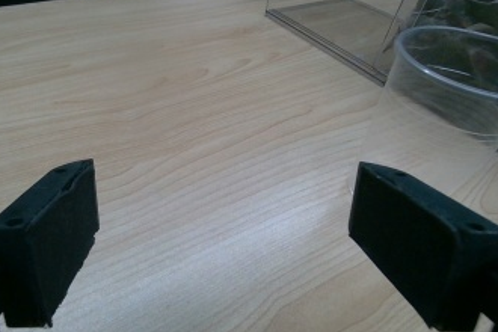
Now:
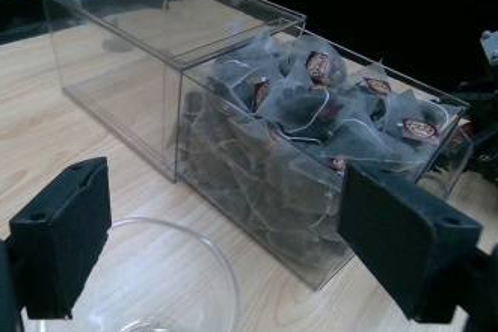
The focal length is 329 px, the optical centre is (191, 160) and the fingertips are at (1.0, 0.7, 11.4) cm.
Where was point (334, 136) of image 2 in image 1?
out of view
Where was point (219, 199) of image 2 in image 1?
[435, 99]
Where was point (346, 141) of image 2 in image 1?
out of view
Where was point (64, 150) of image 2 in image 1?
[277, 51]
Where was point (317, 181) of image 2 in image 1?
out of view
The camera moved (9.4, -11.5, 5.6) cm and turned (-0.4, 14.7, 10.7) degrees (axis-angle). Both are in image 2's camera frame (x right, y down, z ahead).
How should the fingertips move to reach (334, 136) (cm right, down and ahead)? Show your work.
Match in image 1: out of view, so can't triangulate
Depth ~ 19.7 cm
Right of the camera = (x - centre x) * depth / focal length = (334 - 191) * 19.7 / 329 = 8.6 cm
Down from the camera = (y - centre y) * depth / focal length = (136 - 160) * 19.7 / 329 = -1.4 cm
Offset = (right, down, depth) - fingertips = (8.6, -1.4, 19.7) - (1.0, 0.7, 11.4) = (7.6, -2.1, 8.3) cm
Between the fingers? no
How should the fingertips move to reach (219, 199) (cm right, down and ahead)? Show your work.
Match in image 1: (435, 99)
Lens distortion: small
With the camera's turn undone = (435, 99) rotated by (0.4, -14.7, -10.7) degrees = (311, 73)
Shift in y = 73 - 199 = -126 px
Pixels from centre = 73 - 160 = -87 px
Depth = (focal length * move down - pixels from centre * move ahead) / shift = (329 * (-11.5) - (-87) * 5.6) / (-126) = (-3783.5 - (-487.2)) / (-126) = -3296.3 / (-126) = 26.2 cm
Right of the camera = (x - centre x) * depth / focal length = (219 - 191) * 26.2 / 329 = 2.2 cm
Down from the camera = (y - centre y) * depth / focal length = (199 - 160) * 26.2 / 329 = 3.1 cm
Offset = (right, down, depth) - fingertips = (2.2, 3.1, 26.2) - (1.0, 0.7, 11.4) = (1.2, 2.4, 14.8) cm
Between the fingers? no
